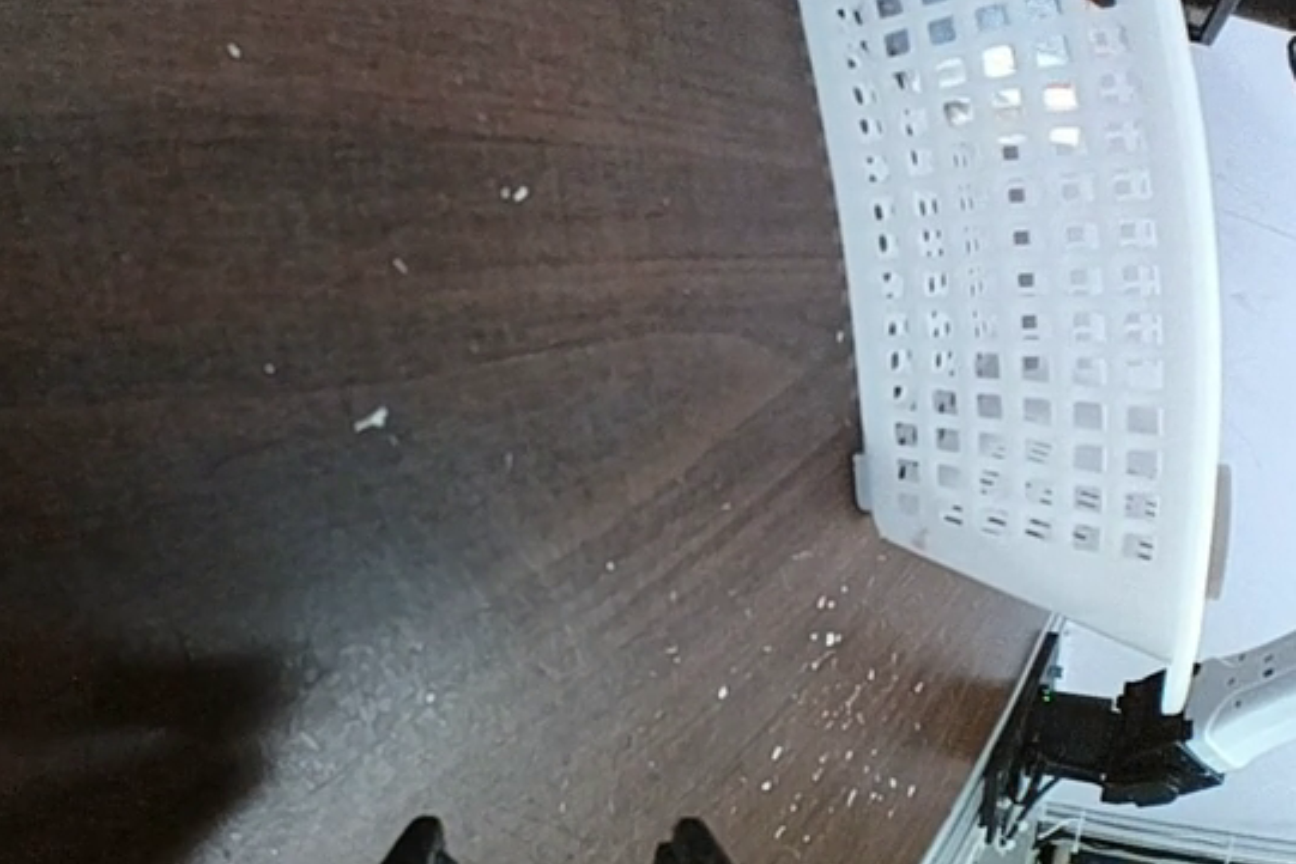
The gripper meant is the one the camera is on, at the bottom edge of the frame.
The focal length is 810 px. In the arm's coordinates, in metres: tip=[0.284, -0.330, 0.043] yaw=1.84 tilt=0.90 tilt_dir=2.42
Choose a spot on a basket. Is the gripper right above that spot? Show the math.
Basket: at (1000, 44)
Where the gripper would land: (395, 777)
Gap right in the picture ≈ 0.124 m
Gap up in the picture ≈ 0.153 m
Picture right, in the arm's axes = (cos(yaw), sin(yaw)) = (cos(1.84), sin(1.84)) = (-0.266, 0.964)
Picture up, in the arm's axes = (-sin(yaw), cos(yaw)) = (-0.964, -0.266)
Move = gap right × picture right + gap up × picture up = 0.124 × (-0.266, 0.964) + 0.153 × (-0.964, -0.266) = (-0.180, 0.079) m
New position = tip + move = (0.284, -0.330) + (-0.180, 0.079) = (0.104, -0.251) m
Distance to move = √((-0.180)² + 0.079²) = 0.197 m
Lined up (within 0.02 m)? 0.197 ≥ 0.02, so no
